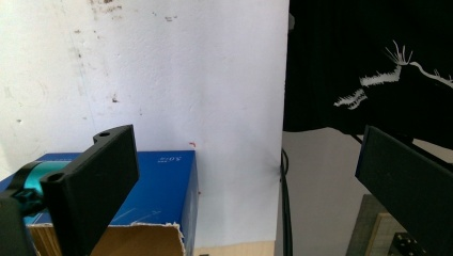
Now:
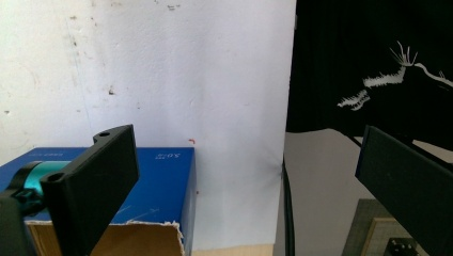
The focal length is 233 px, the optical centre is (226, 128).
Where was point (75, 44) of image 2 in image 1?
[79, 56]
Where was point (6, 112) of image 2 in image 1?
[19, 121]
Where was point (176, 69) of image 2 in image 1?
[176, 77]
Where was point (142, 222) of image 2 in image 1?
[145, 223]
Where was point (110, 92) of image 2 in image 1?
[114, 100]
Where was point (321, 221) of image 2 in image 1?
[325, 217]
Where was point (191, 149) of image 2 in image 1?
[192, 152]
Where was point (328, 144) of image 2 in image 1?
[331, 141]
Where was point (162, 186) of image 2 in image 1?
[164, 189]
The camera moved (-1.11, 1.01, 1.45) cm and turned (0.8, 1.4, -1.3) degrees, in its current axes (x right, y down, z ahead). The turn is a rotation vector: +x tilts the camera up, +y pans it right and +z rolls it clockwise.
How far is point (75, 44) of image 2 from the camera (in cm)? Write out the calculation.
In image 1: (79, 56)
Lens distortion: small
Without the rotation = (79, 56) rotated by (-0.8, -1.4, 1.3) degrees = (73, 55)
Parallax in y = 55 - 44 = 11 px
Pixels from centre = 55 - 128 = -73 px
Depth = (focal length · move down - pixels from centre · move ahead) / parallax = (233 · 1.01 - (-73) · 1.45) / 11 = (235.33 - (-105.85)) / 11 = 341.18 / 11 = 31.0 cm
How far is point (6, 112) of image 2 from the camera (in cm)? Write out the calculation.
In image 1: (19, 121)
Lens distortion: small
Without the rotation = (19, 121) rotated by (-0.8, -1.4, 1.3) degrees = (9, 119)
Parallax in y = 119 - 112 = 7 px, too small to triangulate
Depth by eye ≈ 33.4 cm
